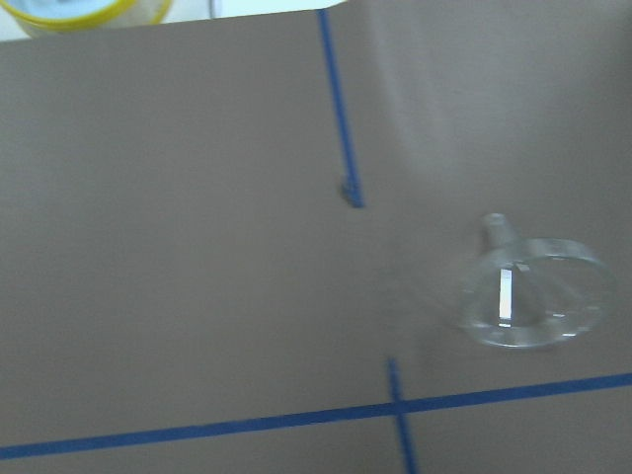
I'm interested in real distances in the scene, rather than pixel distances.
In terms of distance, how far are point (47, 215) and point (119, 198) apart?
0.067 m

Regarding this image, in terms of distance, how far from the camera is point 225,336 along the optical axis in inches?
15.60

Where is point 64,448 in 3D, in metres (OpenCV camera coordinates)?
(-0.206, 0.172, 0.375)

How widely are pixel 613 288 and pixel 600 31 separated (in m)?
0.274

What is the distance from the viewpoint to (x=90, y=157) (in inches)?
17.24

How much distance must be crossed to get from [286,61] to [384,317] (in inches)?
10.74

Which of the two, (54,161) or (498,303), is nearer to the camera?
(498,303)

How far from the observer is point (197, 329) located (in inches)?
15.67

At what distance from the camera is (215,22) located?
18.82 inches

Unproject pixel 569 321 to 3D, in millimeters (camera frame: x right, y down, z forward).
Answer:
(222, 72, 401)

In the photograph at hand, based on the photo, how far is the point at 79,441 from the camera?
1.233ft

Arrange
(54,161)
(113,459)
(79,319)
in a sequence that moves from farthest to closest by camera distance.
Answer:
1. (54,161)
2. (79,319)
3. (113,459)

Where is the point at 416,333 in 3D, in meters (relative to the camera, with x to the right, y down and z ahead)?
(0.087, 0.082, 0.398)

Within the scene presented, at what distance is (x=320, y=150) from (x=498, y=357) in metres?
0.246

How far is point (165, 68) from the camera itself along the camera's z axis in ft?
1.520

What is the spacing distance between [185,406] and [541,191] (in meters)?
0.374

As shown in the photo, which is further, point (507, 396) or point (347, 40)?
point (347, 40)

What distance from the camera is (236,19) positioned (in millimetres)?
479

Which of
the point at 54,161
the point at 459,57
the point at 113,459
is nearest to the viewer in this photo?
the point at 113,459

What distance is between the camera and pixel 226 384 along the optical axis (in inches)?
15.22

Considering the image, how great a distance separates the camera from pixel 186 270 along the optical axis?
0.411m

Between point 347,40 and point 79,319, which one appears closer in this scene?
point 79,319

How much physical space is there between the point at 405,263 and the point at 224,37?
0.970ft
